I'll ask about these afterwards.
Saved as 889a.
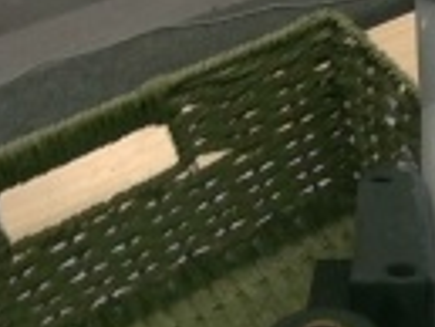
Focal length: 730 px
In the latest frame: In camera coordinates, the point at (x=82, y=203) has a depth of 45 cm.
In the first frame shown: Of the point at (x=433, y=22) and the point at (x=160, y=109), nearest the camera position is the point at (x=433, y=22).
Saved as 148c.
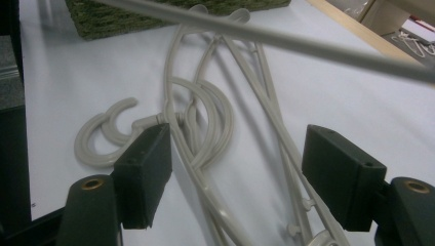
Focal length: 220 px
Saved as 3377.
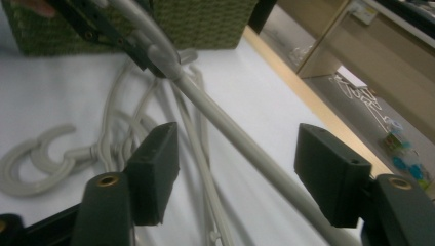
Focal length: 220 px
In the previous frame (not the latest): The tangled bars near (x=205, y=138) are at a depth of 22 cm.
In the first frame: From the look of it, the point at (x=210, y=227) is 38 cm from the camera.
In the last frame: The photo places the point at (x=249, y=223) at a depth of 25 cm.
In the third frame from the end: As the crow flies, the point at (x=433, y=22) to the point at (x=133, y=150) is 37 cm.
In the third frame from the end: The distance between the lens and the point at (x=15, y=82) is 176 cm.
